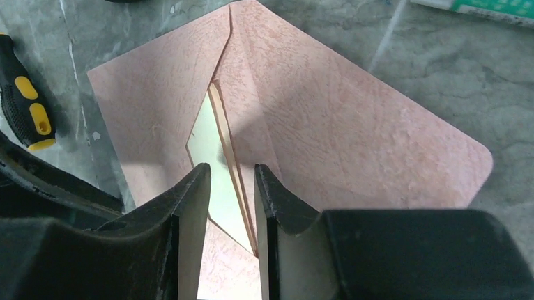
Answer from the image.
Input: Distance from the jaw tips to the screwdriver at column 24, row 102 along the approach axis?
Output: 6.2 cm
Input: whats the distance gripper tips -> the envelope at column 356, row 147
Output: 5.9 cm
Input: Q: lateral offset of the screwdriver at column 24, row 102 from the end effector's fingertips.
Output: left: 14.2 cm
